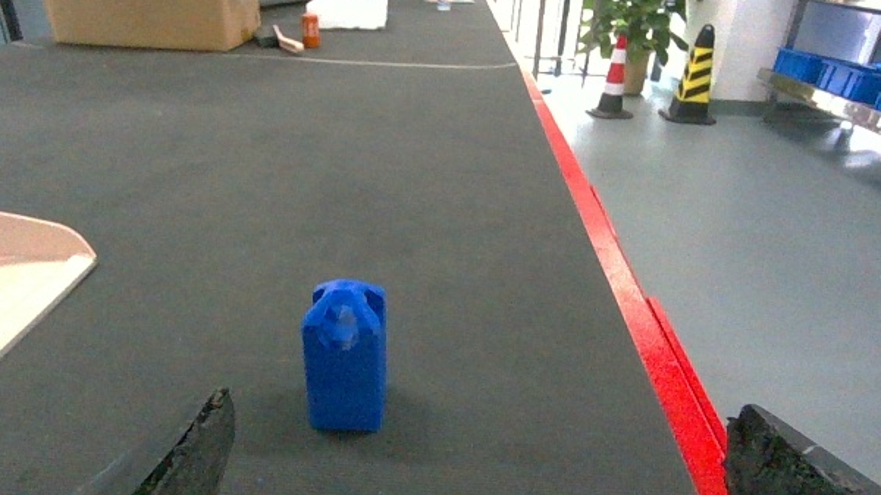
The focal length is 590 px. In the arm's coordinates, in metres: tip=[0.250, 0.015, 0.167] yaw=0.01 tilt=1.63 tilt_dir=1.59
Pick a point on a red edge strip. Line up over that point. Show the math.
Red edge strip: at (696, 428)
Where the gripper would land: below the picture
Error right in the picture ~ 0.172 m
Error up in the picture ~ 0.207 m
Picture right, in the arm's axes = (cos(yaw), sin(yaw)) = (cos(0.01), sin(0.01)) = (1.000, 0.010)
Picture up, in the arm's axes = (-sin(yaw), cos(yaw)) = (-0.010, 1.000)
Move = error right * picture right + error up * picture up = 0.172 * (1.000, 0.010) + 0.207 * (-0.010, 1.000) = (0.170, 0.209) m
Target = tip + move = (0.250, 0.015) + (0.170, 0.209) = (0.420, 0.224) m
Distance to move = sqrt(0.170**2 + 0.209**2) = 0.269 m
Lined up to begin with (within 0.02 m)? 0.269 >= 0.02, so no
